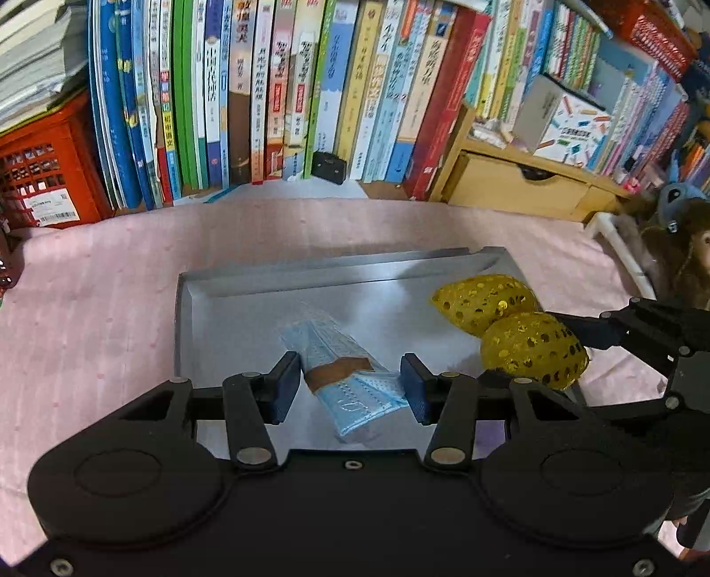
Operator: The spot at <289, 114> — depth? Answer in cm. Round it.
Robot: Maybe 30 cm.
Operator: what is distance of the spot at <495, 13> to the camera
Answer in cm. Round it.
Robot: Maybe 25 cm.
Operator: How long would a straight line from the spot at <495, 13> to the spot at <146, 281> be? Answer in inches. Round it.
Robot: About 17 in, straight-line.
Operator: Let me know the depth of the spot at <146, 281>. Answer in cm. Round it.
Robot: 24 cm.
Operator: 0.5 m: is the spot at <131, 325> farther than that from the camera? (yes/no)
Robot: No.
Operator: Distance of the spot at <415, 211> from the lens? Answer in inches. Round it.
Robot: Somewhere near 14 in.
